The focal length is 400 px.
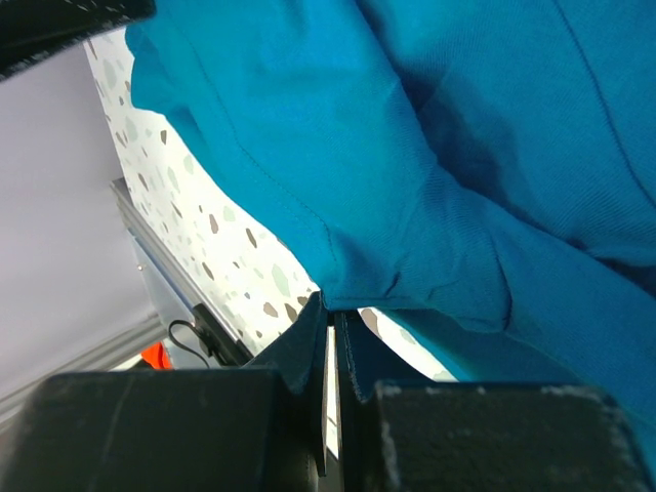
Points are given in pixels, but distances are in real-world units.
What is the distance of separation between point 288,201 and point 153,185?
273 mm

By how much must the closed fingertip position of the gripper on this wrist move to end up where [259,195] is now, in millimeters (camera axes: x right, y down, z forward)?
(-29, -40, 10)

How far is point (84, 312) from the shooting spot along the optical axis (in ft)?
1.899

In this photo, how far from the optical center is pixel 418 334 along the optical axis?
0.145 meters

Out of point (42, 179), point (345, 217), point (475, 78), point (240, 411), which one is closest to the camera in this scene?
point (240, 411)

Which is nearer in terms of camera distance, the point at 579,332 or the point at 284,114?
the point at 579,332

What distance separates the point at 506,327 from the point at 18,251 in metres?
0.533

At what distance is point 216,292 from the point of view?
375mm

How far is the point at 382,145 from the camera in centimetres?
10.7

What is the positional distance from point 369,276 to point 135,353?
0.681 metres

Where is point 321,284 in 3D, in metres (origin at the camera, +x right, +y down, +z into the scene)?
(-0.005, 0.011, 0.136)

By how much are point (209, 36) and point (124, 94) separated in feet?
0.660

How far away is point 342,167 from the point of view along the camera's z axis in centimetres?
12.0

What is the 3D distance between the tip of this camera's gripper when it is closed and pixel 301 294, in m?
0.088

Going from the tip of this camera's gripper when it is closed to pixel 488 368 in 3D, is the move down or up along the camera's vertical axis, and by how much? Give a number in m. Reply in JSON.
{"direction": "down", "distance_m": 0.019}

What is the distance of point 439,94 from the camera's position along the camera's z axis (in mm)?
104

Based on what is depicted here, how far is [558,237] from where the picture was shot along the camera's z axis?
3.95 inches

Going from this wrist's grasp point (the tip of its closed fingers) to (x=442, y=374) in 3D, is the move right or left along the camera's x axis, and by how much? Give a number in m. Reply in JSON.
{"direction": "right", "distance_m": 0.045}

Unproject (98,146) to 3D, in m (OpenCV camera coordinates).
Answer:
(-0.259, -0.116, 0.435)

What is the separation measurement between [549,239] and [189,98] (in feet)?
0.508

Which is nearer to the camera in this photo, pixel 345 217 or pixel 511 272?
pixel 511 272

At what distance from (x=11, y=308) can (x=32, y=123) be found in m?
0.251

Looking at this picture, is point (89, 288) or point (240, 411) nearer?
point (240, 411)

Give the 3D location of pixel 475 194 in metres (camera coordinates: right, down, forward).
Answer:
(0.036, -0.015, 0.104)

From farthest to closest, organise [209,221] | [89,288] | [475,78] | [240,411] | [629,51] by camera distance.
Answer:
[89,288] > [209,221] > [475,78] > [629,51] > [240,411]

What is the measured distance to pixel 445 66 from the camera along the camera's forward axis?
0.098 meters

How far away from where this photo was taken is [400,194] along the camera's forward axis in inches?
4.30
